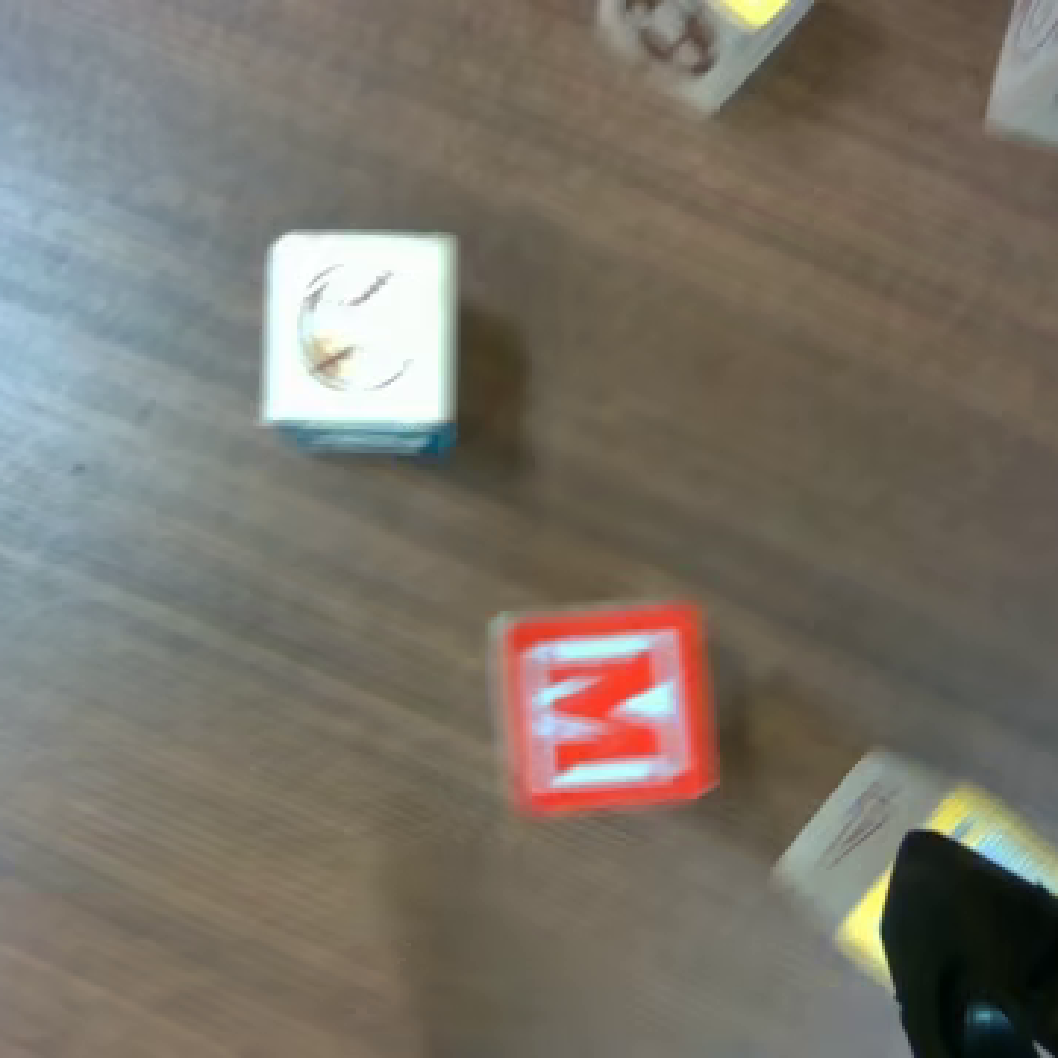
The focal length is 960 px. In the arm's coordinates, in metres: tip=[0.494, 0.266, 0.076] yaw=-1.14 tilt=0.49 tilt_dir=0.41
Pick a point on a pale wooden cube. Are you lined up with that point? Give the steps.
Pale wooden cube: pixel (703, 42)
Spot straight below the gripper: (426, 741)
Gap right in the picture ≈ 0.047 m
Gap up in the picture ≈ 0.125 m
Picture right, in the arm's axes = (cos(yaw), sin(yaw)) = (cos(-1.14), sin(-1.14)) = (0.418, -0.909)
Picture up, in the arm's axes = (-sin(yaw), cos(yaw)) = (0.909, 0.418)
Move = gap right * picture right + gap up * picture up = 0.047 * (0.418, -0.909) + 0.125 * (0.909, 0.418) = (0.133, 0.010) m
Target = tip + move = (0.494, 0.266) + (0.133, 0.010) = (0.627, 0.276) m
Length of the move = sqrt(0.133^2 + 0.010^2) = 0.133 m
Lined up (within 0.02 m)? 0.133 >= 0.02, so no
